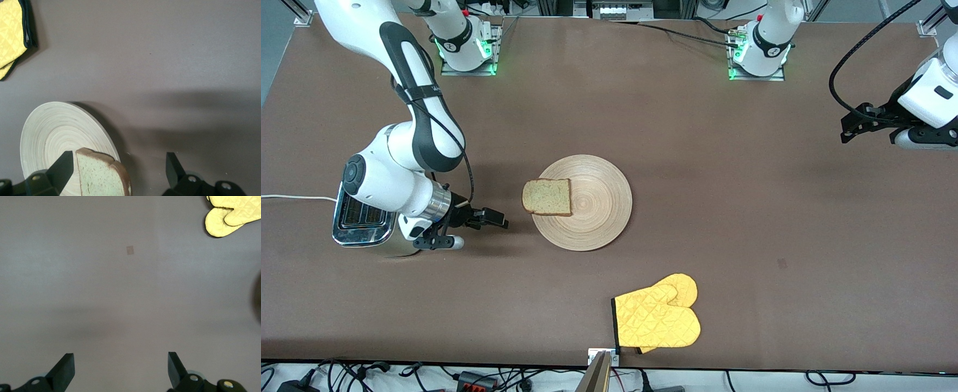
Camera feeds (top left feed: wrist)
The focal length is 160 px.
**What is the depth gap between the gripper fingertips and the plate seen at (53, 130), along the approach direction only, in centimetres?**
22.1

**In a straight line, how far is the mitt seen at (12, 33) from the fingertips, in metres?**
0.443

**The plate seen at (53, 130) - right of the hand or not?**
no

